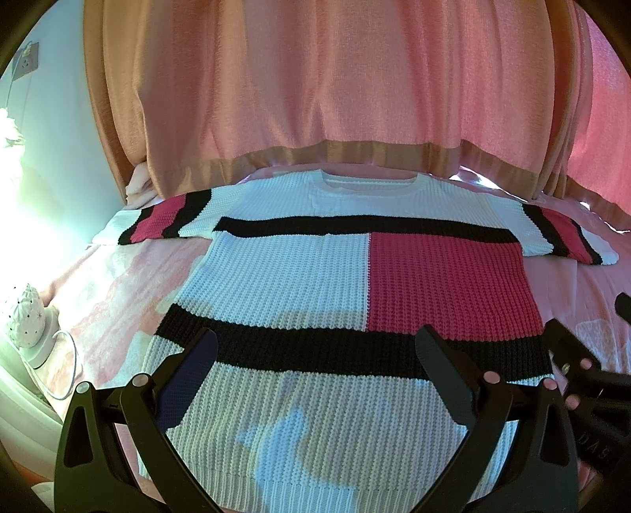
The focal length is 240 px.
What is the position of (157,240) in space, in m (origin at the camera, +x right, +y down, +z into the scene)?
(-0.284, -0.029, 0.371)

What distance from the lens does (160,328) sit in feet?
0.747

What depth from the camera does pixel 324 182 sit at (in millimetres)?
427

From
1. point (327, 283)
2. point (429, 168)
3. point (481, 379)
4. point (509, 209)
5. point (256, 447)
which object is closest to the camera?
point (481, 379)

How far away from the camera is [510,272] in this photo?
24.5 cm

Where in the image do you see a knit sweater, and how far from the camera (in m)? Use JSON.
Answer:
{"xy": [316, 276], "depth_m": 0.273}

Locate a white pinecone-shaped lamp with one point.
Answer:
(26, 316)

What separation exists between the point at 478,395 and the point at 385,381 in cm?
13.4

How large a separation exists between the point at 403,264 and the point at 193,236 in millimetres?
316

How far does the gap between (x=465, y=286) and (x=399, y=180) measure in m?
0.256

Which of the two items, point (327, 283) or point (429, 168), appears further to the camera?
point (429, 168)

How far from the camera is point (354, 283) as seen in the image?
0.260 meters

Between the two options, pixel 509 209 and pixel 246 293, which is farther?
pixel 509 209

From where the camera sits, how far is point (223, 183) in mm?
466

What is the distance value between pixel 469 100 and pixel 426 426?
0.532 metres

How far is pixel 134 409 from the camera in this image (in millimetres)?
49

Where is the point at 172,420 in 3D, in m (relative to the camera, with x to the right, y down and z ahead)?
(-0.050, 0.057, 0.060)

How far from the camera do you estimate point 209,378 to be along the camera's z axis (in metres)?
0.186

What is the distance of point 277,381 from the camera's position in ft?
0.605
